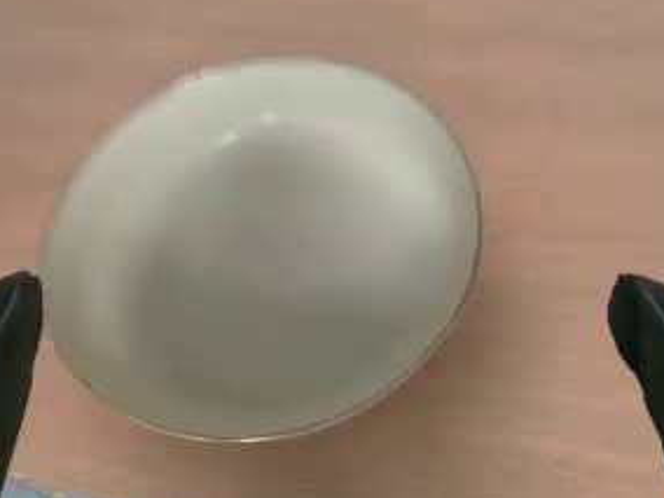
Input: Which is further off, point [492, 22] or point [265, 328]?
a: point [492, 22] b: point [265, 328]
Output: a
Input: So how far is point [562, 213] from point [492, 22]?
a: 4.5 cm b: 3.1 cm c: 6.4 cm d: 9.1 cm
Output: d
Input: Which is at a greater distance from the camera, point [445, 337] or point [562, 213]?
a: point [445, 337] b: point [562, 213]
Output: b
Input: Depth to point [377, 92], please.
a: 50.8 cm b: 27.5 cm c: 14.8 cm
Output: b
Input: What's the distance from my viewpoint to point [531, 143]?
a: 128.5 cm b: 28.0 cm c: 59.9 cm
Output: b
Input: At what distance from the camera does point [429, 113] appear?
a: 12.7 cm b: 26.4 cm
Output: b
